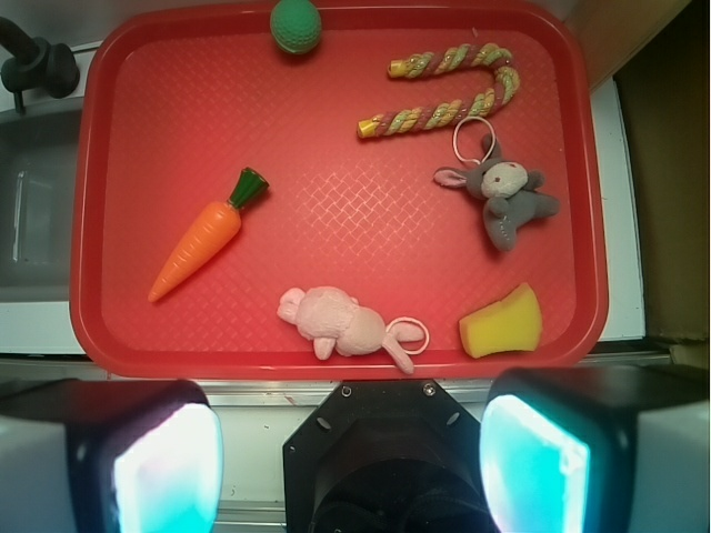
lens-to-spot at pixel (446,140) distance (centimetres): 31
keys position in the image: not found
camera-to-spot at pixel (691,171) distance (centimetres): 25
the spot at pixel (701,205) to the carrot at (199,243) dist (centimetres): 39
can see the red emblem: NO
